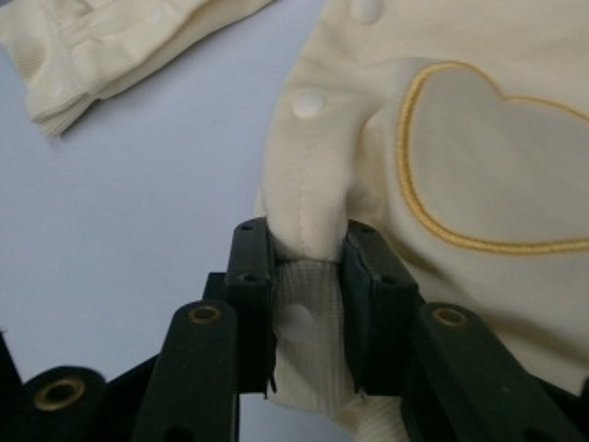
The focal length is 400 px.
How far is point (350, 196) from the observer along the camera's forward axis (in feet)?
0.320

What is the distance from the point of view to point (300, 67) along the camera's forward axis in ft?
0.449

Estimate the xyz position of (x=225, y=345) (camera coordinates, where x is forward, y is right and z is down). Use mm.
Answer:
(60, -11, 19)

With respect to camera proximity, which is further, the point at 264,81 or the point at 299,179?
the point at 264,81

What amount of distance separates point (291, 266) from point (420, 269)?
0.101 feet

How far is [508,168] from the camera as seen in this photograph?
0.097 meters

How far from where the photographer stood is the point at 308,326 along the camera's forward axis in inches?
3.42

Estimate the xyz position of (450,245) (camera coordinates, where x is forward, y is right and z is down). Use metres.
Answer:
(0.094, 0.035, 0.006)

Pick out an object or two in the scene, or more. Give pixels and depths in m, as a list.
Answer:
- stitched heart (518, 157): 0.097 m

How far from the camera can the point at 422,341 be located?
66 millimetres

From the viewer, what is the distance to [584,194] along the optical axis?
9.2 centimetres

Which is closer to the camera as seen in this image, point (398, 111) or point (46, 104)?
point (398, 111)

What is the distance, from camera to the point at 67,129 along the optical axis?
189 millimetres

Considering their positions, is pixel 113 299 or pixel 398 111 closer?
pixel 398 111

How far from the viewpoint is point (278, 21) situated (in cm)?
16.5

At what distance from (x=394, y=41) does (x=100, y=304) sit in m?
0.144

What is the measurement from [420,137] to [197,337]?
0.073 metres

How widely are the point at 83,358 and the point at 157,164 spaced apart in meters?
0.083
